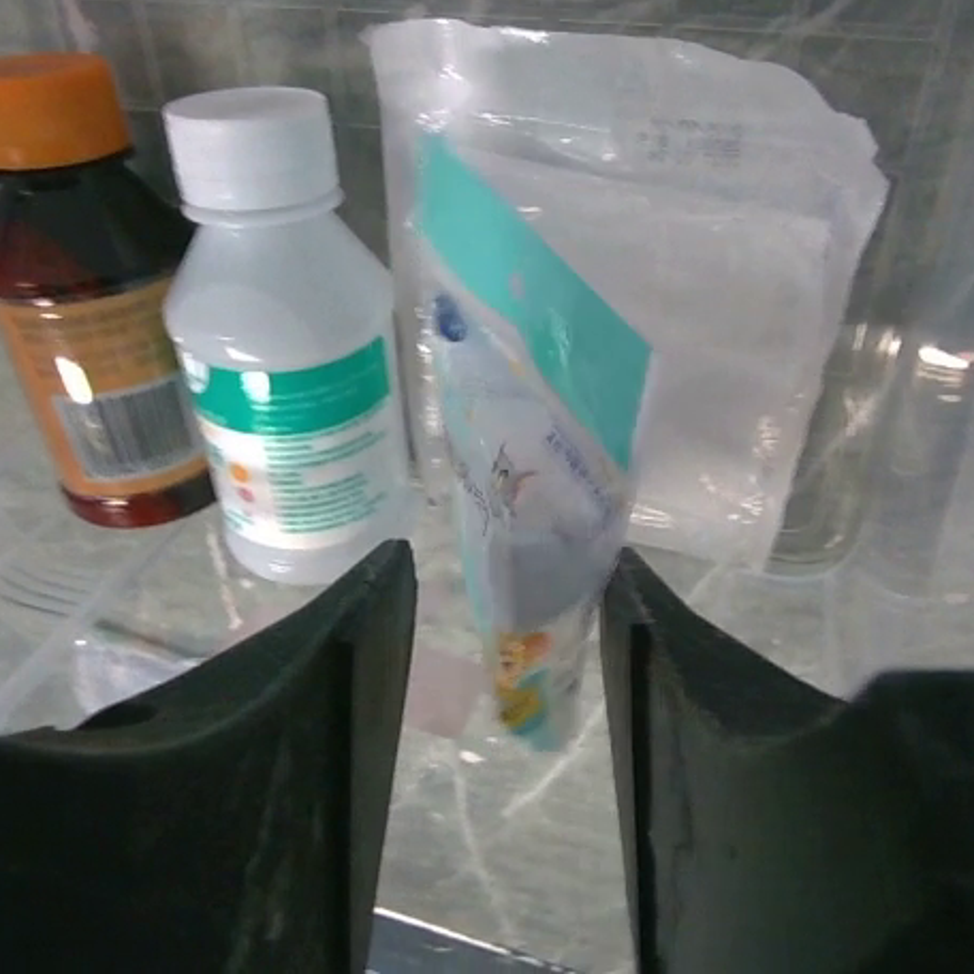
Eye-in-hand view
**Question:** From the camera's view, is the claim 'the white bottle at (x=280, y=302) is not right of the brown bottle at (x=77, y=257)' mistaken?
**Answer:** Yes

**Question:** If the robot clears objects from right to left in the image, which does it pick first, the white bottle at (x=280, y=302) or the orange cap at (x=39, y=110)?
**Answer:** The white bottle

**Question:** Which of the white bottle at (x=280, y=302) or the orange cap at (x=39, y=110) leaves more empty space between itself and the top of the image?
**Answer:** The white bottle

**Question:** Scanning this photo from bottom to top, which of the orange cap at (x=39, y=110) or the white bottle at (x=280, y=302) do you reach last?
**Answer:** The orange cap

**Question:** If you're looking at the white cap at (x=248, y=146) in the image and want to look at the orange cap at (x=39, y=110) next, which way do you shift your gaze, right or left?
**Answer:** Left

